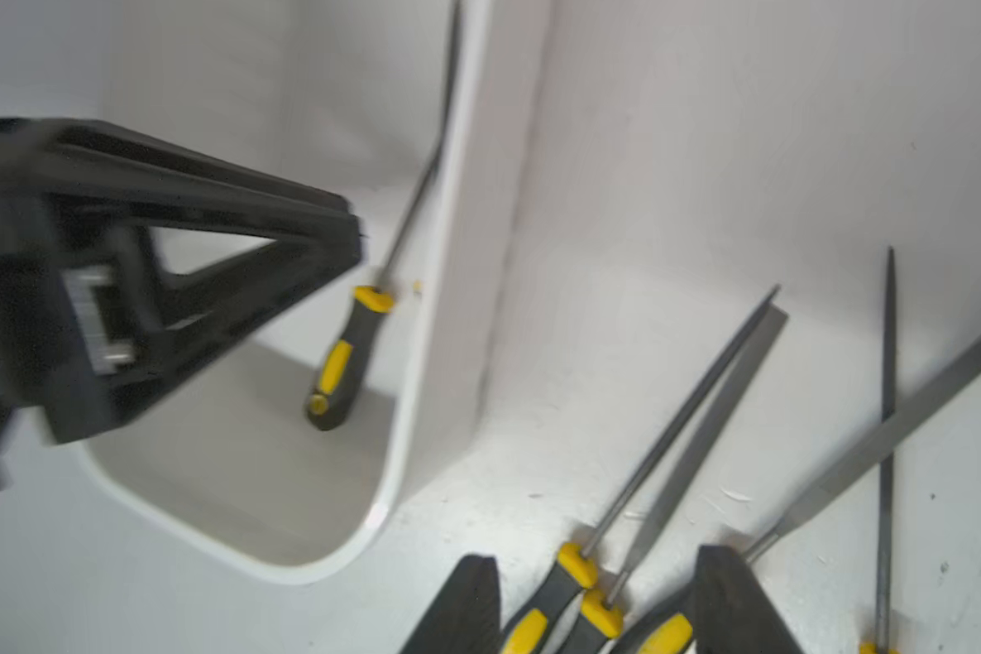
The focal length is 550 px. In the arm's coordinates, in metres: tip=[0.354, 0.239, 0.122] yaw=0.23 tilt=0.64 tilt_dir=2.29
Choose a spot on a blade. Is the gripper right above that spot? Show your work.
Blade: at (754, 353)
Spot straight below the gripper: (662, 431)
Offset right in the image ≈ 0.032 m
Offset up in the image ≈ 0.026 m
Image right, in the arm's axes = (cos(yaw), sin(yaw)) = (cos(0.23), sin(0.23)) = (0.974, 0.228)
Image up, in the arm's axes = (-sin(yaw), cos(yaw)) = (-0.228, 0.974)
Move = offset right × image right + offset up × image up = 0.032 × (0.974, 0.228) + 0.026 × (-0.228, 0.974) = (0.025, 0.033) m
Target = tip + move = (0.354, 0.239) + (0.025, 0.033) = (0.379, 0.272) m
Length of the move = √(0.025² + 0.033²) = 0.041 m
Lined up (within 0.02 m)? 0.041 ≥ 0.02, so no
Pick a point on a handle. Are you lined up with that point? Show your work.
Handle: at (341, 378)
Spot straight below the gripper: (662, 431)
Offset right in the image ≈ -0.130 m
Offset up in the image ≈ 0.012 m
Image right, in the arm's axes = (cos(yaw), sin(yaw)) = (cos(0.23), sin(0.23)) = (0.974, 0.228)
Image up, in the arm's axes = (-sin(yaw), cos(yaw)) = (-0.228, 0.974)
Move = offset right × image right + offset up × image up = -0.130 × (0.974, 0.228) + 0.012 × (-0.228, 0.974) = (-0.129, -0.018) m
Target = tip + move = (0.354, 0.239) + (-0.129, -0.018) = (0.225, 0.221) m
Length of the move = √((-0.129)² + (-0.018)²) = 0.130 m
Lined up (within 0.02 m)? 0.130 ≥ 0.02, so no
